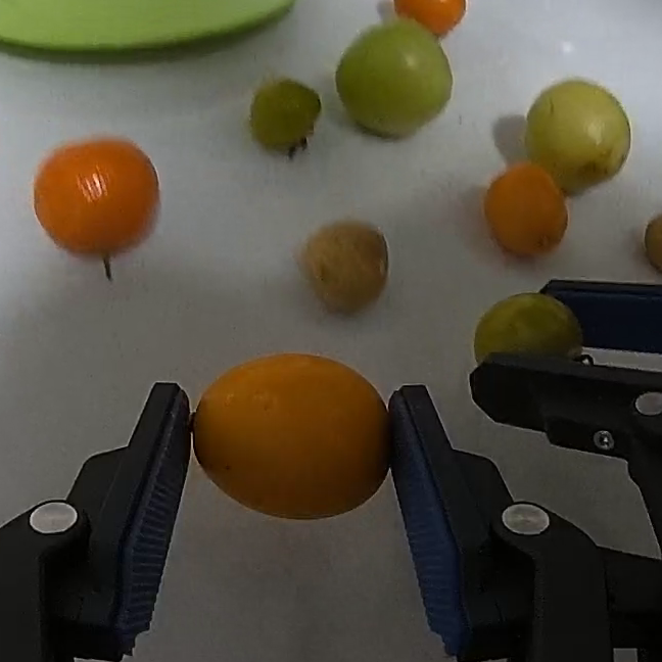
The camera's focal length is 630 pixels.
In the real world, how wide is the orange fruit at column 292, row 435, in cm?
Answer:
3.6 cm
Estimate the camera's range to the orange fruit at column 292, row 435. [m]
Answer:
0.104 m
